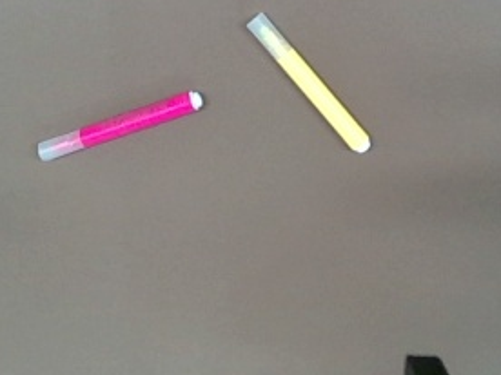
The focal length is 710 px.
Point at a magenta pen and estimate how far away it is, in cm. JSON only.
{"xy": [160, 113], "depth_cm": 54.3}
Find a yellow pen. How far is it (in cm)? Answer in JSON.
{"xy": [265, 31], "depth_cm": 51.9}
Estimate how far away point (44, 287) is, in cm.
59.0
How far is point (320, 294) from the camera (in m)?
0.584
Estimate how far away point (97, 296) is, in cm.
59.0
